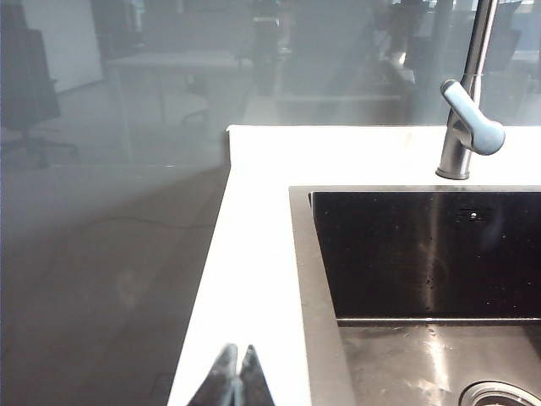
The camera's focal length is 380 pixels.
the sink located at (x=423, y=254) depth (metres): 0.530
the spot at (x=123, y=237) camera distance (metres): 0.673
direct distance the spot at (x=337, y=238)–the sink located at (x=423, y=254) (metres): 0.122
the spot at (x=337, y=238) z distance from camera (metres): 0.518
